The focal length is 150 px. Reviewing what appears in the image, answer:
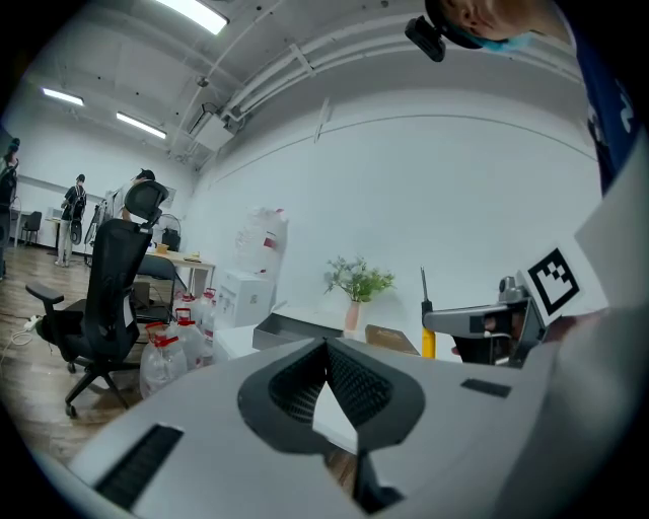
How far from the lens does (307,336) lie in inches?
18.72

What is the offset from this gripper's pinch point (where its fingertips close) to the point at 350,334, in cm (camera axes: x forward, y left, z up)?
(49.9, -9.9, -25.5)

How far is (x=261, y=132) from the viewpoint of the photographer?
5.802 feet

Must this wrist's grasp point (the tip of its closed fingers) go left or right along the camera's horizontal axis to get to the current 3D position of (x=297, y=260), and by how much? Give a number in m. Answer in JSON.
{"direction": "left", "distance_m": 0.195}

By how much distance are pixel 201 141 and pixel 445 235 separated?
3971mm

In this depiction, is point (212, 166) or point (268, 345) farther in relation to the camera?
point (212, 166)

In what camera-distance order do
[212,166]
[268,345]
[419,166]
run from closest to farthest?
1. [268,345]
2. [419,166]
3. [212,166]

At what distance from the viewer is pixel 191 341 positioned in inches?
29.36

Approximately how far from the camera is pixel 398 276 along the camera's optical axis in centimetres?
71.1

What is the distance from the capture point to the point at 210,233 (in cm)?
200.6

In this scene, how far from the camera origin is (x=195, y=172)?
10.924 feet

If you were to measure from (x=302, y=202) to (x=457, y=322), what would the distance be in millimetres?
1126

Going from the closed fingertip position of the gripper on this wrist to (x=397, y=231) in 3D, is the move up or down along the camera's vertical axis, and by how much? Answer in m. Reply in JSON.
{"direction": "up", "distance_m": 0.207}

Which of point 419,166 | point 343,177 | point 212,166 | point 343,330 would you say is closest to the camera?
point 343,330

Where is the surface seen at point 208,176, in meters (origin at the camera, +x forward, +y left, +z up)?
(2.779, 2.695, 1.960)

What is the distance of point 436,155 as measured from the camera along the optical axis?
2.151ft

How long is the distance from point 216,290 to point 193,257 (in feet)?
2.803

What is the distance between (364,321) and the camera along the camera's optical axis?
0.758 m

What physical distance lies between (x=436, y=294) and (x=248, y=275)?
1.096 meters

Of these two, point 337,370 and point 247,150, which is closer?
point 337,370

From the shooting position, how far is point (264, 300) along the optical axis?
3.388 ft

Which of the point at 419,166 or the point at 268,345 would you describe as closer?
the point at 268,345

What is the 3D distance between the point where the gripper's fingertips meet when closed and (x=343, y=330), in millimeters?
382

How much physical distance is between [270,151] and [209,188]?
2018mm

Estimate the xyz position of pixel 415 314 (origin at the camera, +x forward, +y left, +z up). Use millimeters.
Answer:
(646, -428, -254)

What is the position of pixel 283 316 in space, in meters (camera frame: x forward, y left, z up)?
(0.472, 0.134, -0.180)

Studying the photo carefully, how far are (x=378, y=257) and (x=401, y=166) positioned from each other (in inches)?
22.02
